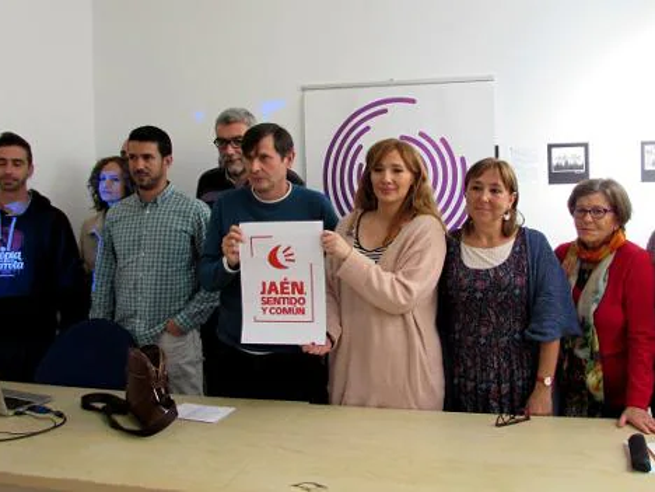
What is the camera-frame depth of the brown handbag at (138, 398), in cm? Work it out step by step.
Edge pixels: (90, 411), (156, 346)
Real size parallel to the image plane ≈ 27.7 cm
Apparent size = sqrt((156 - 90)^2 + (411 - 346)^2) = 93 px
Focal length ≈ 660 px
Distance from the camera = focal length * real size / apparent size = 660 * 27.7 / 93 = 196.6 cm
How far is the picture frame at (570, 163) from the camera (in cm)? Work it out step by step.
Edge pixels: (547, 163), (589, 163)
Real size parallel to the image plane ≈ 24.0 cm
Apparent size = 589 - 547 = 42 px
Distance from the camera = focal length * real size / apparent size = 660 * 24.0 / 42 = 377.1 cm
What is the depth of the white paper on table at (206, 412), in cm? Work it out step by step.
Edge pixels: (177, 407), (232, 412)
Real size parallel to the image plane ≈ 17.9 cm
Apparent size = sqrt((232 - 177)^2 + (412 - 407)^2) = 55 px
Distance from the camera = focal length * real size / apparent size = 660 * 17.9 / 55 = 214.8 cm
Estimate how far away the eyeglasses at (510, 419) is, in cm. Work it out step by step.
Edge pixels: (494, 423), (531, 416)
Real size parallel to the image plane ≈ 11.5 cm
Apparent size = sqrt((531 - 494)^2 + (423 - 416)^2) = 38 px
Distance from the camera = focal length * real size / apparent size = 660 * 11.5 / 38 = 199.7 cm
